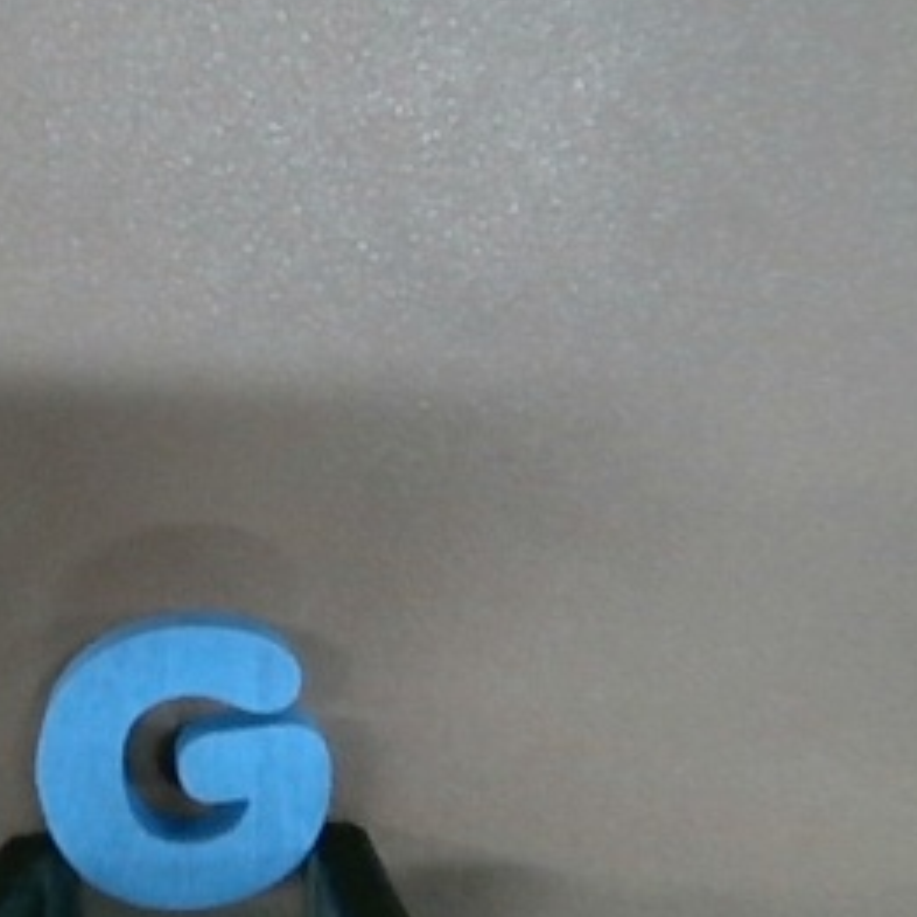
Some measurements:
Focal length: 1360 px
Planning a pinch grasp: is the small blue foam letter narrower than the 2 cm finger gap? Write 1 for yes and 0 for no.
0
